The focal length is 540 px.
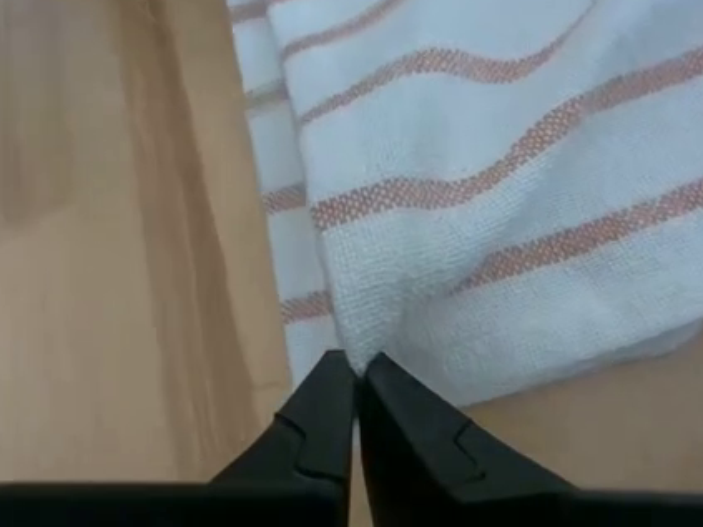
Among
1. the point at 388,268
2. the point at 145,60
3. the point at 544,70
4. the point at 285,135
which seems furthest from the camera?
the point at 145,60

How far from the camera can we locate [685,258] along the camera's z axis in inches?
4.95

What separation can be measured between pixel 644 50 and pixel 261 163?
0.343 feet

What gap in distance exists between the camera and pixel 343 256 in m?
0.117

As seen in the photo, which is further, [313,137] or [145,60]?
[145,60]

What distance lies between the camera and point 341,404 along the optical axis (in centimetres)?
7.8

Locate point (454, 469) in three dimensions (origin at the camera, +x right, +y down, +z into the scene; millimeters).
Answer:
(12, 24, 62)

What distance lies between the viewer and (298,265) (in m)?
0.148

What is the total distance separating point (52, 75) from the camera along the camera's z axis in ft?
0.651

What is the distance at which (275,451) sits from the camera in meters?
0.064

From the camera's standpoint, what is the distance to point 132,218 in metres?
0.173

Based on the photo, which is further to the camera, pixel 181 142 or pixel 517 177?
pixel 181 142

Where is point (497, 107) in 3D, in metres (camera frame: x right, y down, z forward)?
(0.036, -0.038, 0.136)

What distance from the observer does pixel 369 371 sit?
9.3 centimetres

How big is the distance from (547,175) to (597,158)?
0.014 meters

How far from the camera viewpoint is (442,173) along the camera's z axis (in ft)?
0.420

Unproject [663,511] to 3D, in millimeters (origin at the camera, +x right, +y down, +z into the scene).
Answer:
(20, 16, 36)

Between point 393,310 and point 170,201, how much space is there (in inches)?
3.68

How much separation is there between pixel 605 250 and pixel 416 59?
6.6cm

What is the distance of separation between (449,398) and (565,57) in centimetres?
8.9

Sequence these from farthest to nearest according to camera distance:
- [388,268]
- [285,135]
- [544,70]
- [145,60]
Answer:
[145,60]
[285,135]
[544,70]
[388,268]

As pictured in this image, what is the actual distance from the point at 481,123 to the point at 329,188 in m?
0.041

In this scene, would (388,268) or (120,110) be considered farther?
(120,110)
